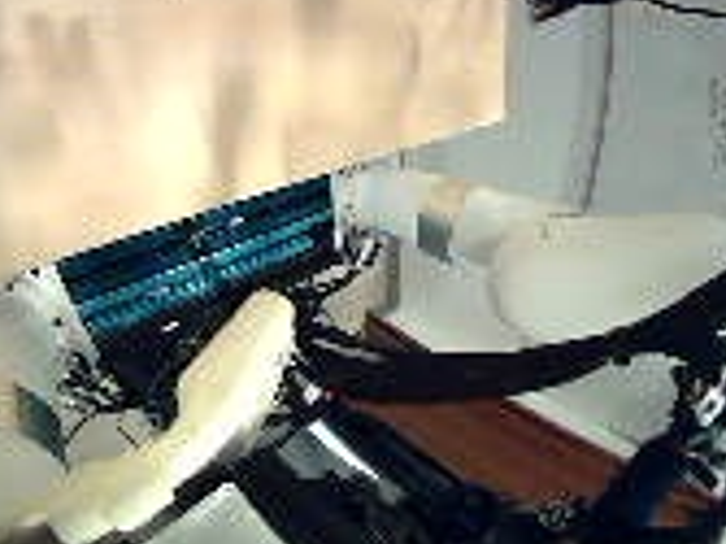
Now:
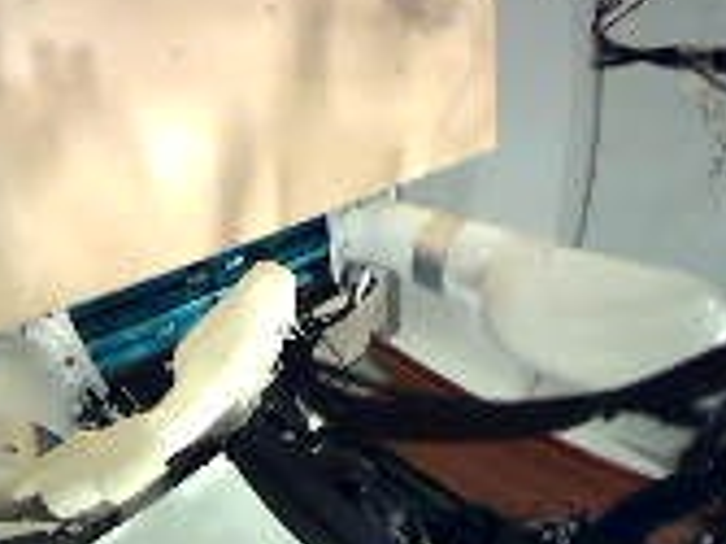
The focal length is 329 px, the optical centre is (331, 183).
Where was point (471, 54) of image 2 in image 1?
[475, 17]
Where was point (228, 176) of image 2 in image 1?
[227, 139]
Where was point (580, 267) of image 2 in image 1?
[586, 230]
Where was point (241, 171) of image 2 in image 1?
[241, 134]
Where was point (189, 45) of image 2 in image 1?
[184, 7]
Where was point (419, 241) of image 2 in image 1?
[424, 207]
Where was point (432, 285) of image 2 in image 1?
[437, 252]
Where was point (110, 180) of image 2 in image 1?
[108, 145]
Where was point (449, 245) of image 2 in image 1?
[456, 212]
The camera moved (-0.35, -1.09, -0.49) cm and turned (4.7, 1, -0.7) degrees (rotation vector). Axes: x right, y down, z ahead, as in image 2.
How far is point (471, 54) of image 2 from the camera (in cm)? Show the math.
In image 1: (475, 17)
Lens distortion: too large to triangulate
Depth by eye ≈ 54.5 cm
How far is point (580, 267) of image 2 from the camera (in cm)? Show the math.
In image 1: (586, 230)
Lens distortion: too large to triangulate
Depth by eye ≈ 22.8 cm
